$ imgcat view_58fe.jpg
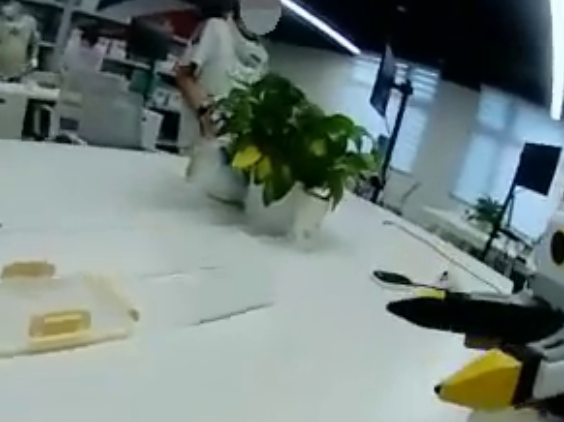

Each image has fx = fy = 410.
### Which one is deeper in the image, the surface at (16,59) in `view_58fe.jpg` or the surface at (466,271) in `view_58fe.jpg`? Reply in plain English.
The more distant is the surface at (16,59) in `view_58fe.jpg`.

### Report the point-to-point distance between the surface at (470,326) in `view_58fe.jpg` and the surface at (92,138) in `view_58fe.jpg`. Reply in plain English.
Close to 2.93 m.

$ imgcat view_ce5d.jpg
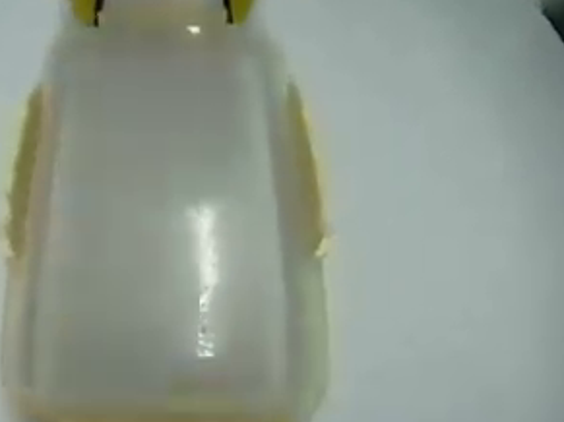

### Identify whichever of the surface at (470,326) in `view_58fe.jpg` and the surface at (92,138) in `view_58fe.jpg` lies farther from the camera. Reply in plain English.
The surface at (92,138) in `view_58fe.jpg`, by depth.

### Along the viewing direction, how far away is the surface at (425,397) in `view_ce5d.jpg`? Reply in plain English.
The surface at (425,397) in `view_ce5d.jpg` sits about 0.14 m away.

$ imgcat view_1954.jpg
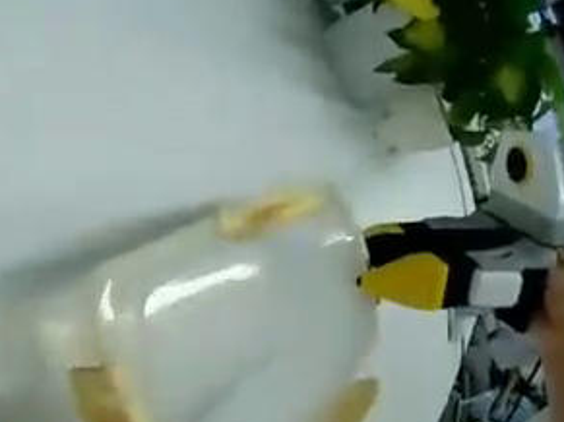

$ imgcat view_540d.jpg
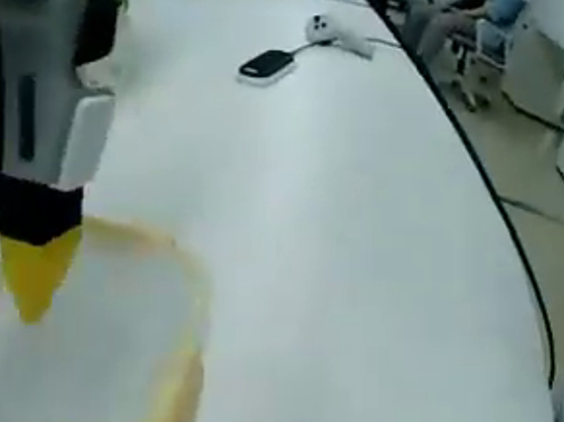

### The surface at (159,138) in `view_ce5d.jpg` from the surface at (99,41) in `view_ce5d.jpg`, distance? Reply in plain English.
About 0.07 m.

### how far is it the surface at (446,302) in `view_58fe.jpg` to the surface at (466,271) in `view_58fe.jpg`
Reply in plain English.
Estimated: 1.18 m.

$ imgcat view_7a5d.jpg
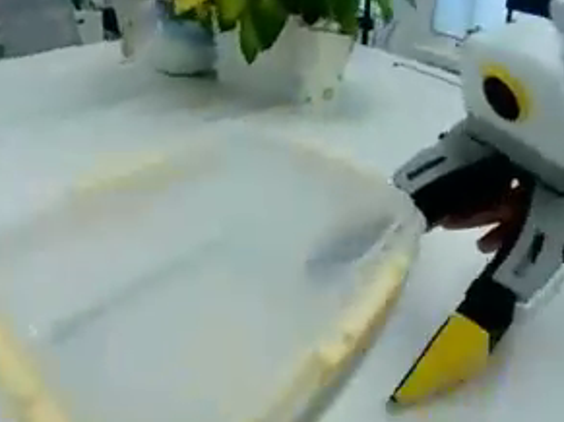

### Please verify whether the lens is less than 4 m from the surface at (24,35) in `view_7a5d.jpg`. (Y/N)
Y

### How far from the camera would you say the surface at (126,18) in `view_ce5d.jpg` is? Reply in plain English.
The depth is 0.19 m.

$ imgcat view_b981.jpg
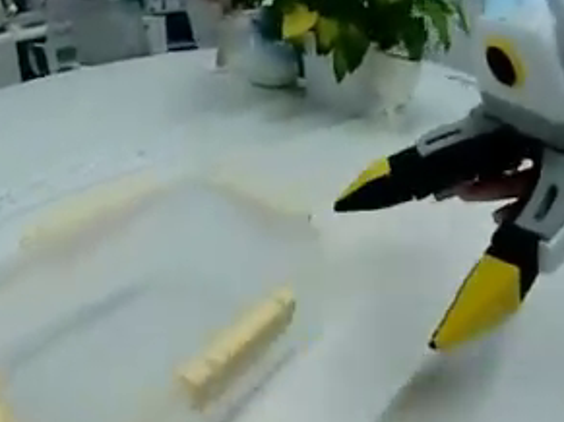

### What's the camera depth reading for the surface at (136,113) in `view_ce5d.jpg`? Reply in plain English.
It's about 0.16 m away.

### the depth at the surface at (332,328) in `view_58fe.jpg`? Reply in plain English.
The surface at (332,328) in `view_58fe.jpg` sits about 0.56 m away.

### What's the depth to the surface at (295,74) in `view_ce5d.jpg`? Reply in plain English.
I'd say 0.19 m.

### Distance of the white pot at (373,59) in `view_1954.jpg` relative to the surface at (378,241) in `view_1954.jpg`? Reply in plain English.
~0.29 m

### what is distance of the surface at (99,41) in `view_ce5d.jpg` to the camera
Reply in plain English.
0.18 m.

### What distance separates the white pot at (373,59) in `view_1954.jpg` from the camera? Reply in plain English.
About 0.47 m.

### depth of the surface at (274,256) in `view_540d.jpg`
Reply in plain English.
0.30 m, roughly.

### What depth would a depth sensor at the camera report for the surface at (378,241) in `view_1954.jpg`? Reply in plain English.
The camera is 0.27 m from the surface at (378,241) in `view_1954.jpg`.

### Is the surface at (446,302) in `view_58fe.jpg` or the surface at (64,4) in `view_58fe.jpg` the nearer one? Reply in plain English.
Closer: the surface at (446,302) in `view_58fe.jpg`

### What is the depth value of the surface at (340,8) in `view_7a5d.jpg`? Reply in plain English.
0.50 m, roughly.

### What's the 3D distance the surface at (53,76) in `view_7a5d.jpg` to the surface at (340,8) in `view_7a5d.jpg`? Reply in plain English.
They're about 0.48 m apart.

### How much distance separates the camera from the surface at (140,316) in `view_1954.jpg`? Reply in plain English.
Looks like 0.16 m.

